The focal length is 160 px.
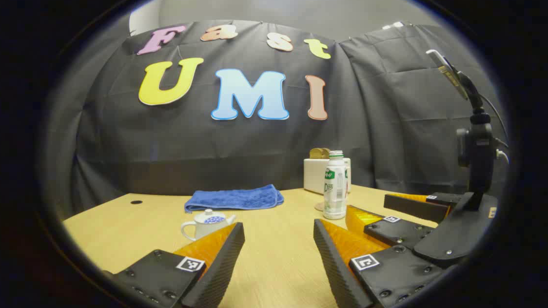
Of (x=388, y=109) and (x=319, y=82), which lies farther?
(x=319, y=82)

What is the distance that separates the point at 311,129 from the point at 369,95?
520 millimetres

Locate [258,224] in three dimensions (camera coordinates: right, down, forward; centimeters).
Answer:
(-4.3, 21.7, 38.0)

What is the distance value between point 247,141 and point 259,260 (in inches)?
23.11

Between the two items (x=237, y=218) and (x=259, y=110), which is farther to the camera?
(x=259, y=110)

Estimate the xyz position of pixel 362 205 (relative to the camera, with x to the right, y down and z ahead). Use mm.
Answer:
(305, 201, 448)

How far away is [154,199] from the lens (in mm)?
525

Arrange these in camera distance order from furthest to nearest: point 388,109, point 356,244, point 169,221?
point 388,109
point 169,221
point 356,244

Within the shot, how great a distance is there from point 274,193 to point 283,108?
487 millimetres

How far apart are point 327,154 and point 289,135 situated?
0.758 feet

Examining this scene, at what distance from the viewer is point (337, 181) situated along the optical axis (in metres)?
0.355

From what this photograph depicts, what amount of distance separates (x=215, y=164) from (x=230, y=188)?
142 mm

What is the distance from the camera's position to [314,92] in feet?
2.861

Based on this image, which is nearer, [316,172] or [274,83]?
[316,172]

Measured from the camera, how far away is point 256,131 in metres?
0.736

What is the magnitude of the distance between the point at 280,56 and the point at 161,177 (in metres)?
1.042

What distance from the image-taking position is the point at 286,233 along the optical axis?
12.85 inches

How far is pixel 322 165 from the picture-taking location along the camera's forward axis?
63.9 cm

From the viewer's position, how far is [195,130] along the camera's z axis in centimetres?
64.6

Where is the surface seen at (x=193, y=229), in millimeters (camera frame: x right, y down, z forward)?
(-209, 221, 319)

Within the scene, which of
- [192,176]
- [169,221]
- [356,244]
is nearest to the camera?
[356,244]

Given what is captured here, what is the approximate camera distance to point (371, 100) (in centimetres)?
82.8

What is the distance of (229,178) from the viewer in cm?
69.1
